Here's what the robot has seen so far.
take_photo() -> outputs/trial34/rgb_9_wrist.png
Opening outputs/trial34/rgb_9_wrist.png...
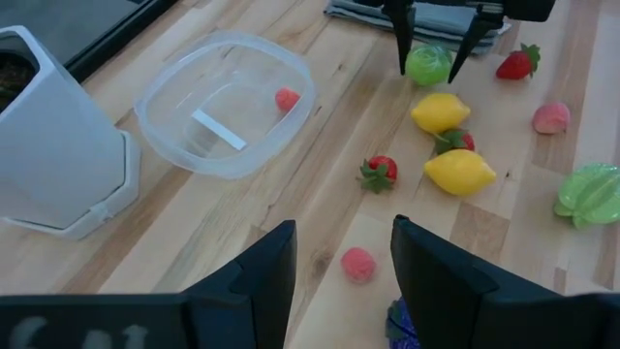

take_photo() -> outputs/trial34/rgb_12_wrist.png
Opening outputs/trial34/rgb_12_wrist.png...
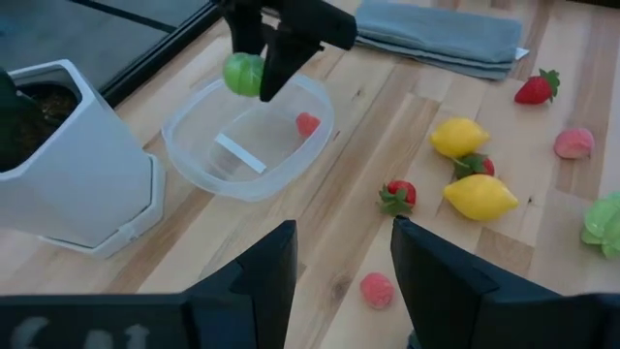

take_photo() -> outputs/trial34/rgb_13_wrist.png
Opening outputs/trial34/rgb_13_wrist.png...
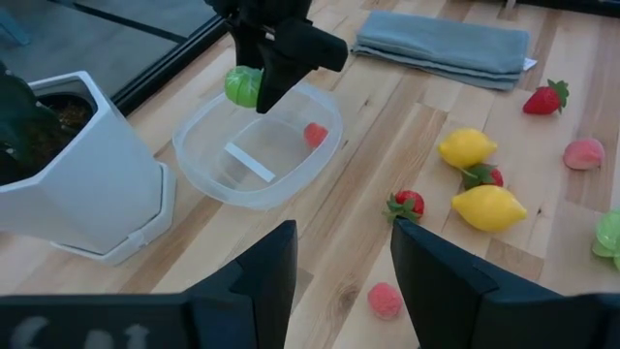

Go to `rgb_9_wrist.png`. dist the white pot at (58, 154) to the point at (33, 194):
3.5cm
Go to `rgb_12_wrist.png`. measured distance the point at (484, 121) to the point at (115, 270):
43.9cm
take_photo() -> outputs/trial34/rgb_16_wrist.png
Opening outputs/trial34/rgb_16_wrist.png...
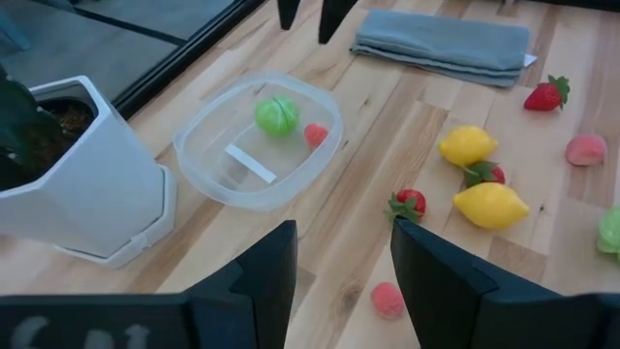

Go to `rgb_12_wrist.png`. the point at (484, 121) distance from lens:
37.4cm
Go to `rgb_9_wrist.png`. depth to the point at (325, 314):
26.4cm
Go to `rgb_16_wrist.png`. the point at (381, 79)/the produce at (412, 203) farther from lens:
The point at (381, 79)
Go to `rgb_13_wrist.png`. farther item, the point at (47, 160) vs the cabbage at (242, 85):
The cabbage at (242, 85)
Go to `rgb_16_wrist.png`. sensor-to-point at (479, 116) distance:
38.5cm
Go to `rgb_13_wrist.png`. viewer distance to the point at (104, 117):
24.6cm
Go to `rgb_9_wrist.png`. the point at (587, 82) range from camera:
37.4cm
